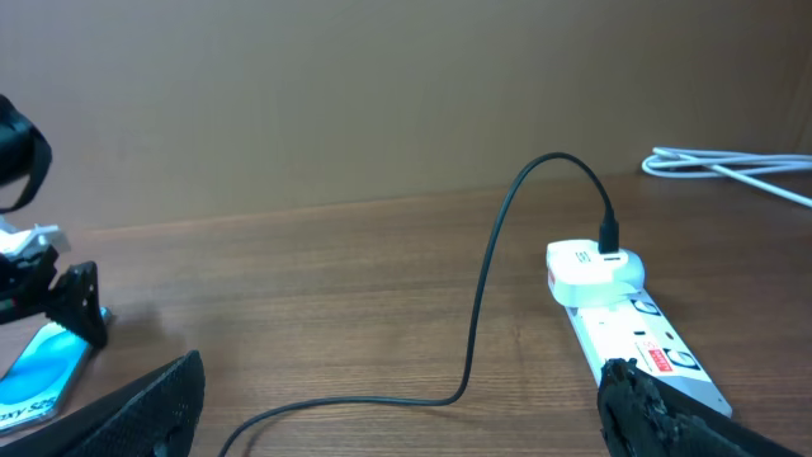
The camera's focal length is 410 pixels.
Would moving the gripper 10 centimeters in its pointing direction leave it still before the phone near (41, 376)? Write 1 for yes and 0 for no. 1
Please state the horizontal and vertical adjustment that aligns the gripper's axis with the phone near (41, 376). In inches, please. left 12.8 / down 8.0
